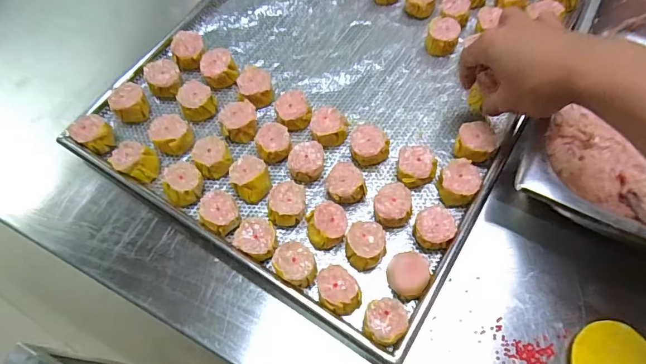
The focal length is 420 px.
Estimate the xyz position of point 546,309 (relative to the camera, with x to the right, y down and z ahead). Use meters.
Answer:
(0.201, 0.114, 0.380)

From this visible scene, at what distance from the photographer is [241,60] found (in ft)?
1.704

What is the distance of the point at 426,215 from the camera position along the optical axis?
0.393m

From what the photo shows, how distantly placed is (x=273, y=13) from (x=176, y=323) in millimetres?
390

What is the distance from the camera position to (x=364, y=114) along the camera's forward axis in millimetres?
476

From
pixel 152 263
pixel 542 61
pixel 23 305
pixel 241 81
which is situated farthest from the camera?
pixel 23 305

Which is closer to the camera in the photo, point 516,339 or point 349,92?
point 516,339

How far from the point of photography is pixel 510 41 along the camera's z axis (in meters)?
0.348

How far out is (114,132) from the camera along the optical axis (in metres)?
0.482

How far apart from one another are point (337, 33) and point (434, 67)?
0.129 metres

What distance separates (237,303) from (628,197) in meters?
0.366

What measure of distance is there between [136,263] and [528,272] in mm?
375

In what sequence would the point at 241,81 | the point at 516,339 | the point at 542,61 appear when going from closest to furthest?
the point at 542,61 → the point at 516,339 → the point at 241,81

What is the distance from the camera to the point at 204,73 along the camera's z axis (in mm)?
482

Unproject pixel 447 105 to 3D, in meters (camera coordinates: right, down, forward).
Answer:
(0.141, -0.087, 0.478)

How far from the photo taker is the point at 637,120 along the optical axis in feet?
0.903

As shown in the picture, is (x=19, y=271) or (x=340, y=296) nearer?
(x=340, y=296)

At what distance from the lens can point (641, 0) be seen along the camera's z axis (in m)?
0.481

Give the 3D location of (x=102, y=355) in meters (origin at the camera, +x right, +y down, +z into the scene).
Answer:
(-0.674, 0.531, 1.293)

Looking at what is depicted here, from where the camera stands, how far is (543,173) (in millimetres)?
370

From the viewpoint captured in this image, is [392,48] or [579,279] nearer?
[579,279]

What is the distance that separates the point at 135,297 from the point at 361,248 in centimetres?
21.8

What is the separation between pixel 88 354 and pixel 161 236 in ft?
3.611
